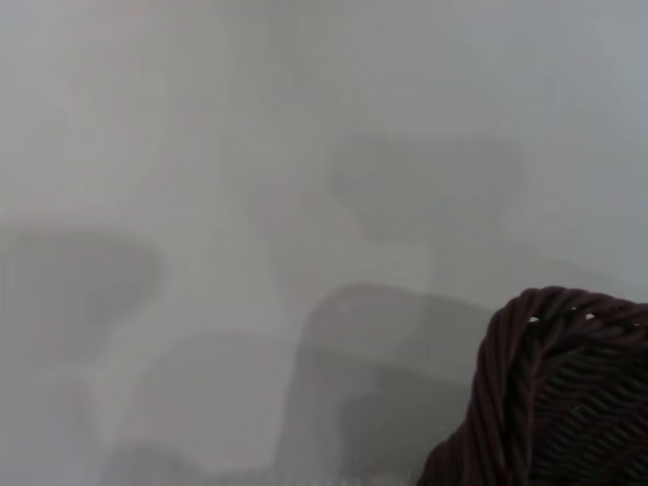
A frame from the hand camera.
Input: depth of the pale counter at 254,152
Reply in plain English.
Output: The pale counter at 254,152 is at a depth of 28.2 centimetres.
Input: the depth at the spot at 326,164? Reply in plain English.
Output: In camera coordinates, the spot at 326,164 has a depth of 28.7 centimetres.
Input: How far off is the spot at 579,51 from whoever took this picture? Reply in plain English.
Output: In this image, the depth of the spot at 579,51 is roughly 34.6 centimetres.
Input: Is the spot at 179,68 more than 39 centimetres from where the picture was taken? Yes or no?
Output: no
